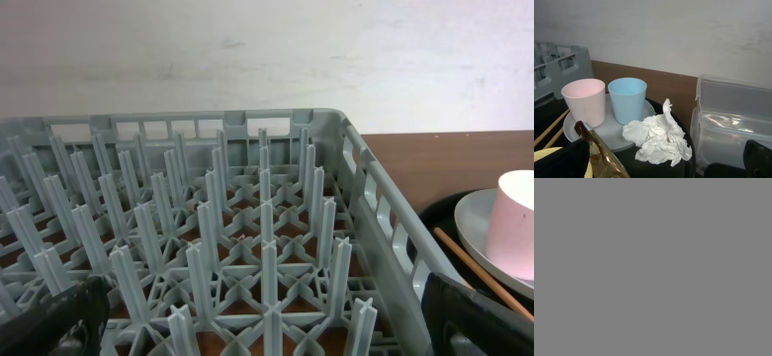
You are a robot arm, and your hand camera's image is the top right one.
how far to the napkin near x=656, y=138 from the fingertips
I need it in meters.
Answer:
It's 0.203 meters.
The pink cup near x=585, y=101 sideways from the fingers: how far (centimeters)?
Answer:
Roughly 14.6 centimeters left.
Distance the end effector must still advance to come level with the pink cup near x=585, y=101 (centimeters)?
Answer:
18.1 centimeters forward.
